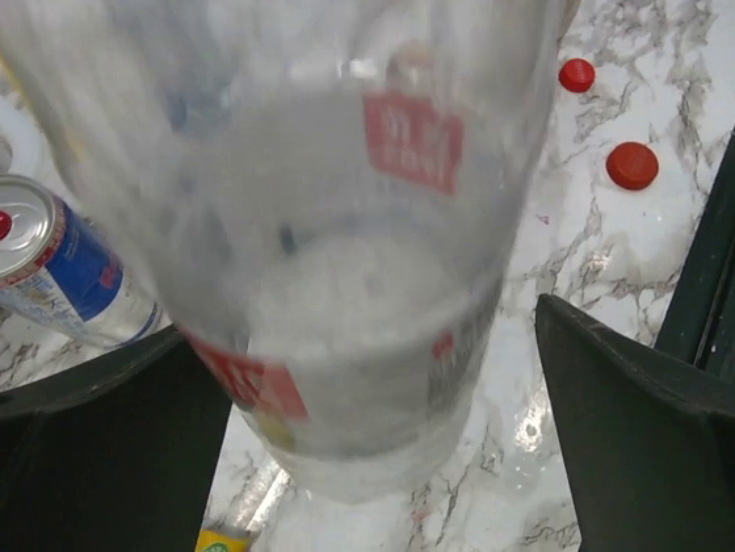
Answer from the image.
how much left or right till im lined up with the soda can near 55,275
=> 15.1 centimeters to the left
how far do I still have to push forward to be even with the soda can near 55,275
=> 5.2 centimeters
